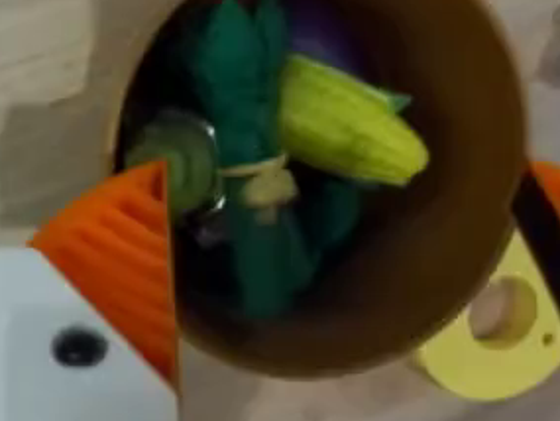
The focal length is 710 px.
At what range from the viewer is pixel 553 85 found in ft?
1.202

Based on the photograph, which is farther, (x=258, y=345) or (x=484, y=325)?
(x=484, y=325)

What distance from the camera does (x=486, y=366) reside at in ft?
1.166

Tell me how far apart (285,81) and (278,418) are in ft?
0.536

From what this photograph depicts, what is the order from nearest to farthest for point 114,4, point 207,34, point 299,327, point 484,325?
point 207,34 < point 299,327 < point 114,4 < point 484,325

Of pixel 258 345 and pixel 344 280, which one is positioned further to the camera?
pixel 344 280

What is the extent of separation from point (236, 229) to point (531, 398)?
20.5cm

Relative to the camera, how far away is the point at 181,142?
0.244 metres

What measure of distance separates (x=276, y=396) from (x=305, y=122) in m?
0.144

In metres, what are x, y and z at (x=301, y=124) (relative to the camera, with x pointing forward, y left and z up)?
(0.252, -0.007, 0.030)

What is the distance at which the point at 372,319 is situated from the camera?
0.268 metres

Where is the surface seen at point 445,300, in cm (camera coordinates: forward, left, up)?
(26.0, -5.6, -3.1)

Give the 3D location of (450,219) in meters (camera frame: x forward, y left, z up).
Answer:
(0.277, -0.062, -0.003)

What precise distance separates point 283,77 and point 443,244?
0.281 feet

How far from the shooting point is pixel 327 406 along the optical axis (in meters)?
0.344

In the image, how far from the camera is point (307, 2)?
27.3 cm

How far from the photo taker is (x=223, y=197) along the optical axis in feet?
0.841

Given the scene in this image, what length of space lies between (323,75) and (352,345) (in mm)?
95

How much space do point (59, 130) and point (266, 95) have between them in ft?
0.319

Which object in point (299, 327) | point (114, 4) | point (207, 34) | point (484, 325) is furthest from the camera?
point (484, 325)

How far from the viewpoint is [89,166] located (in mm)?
295

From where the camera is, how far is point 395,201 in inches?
11.78
